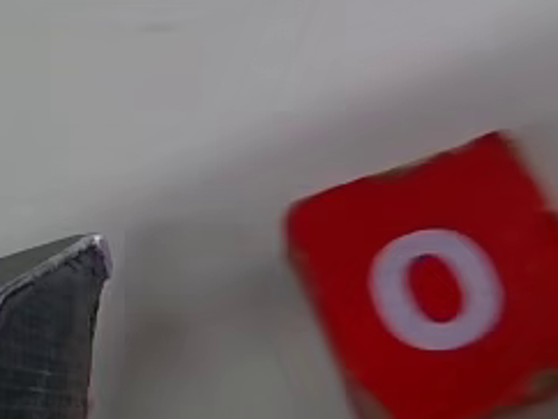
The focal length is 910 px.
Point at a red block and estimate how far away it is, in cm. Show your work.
Position in the image: (455, 295)
Edge pixels: (403, 169), (505, 409)
Apparent size = sqrt((505 - 403)**2 + (409 - 169)**2) = 261 px
Real size ~ 2.9 cm
Depth = focal length * real size / apparent size = 910 * 2.9 / 261 = 10.1 cm
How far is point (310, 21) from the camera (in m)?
0.130
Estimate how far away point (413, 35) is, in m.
0.129
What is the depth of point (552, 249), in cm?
10.2
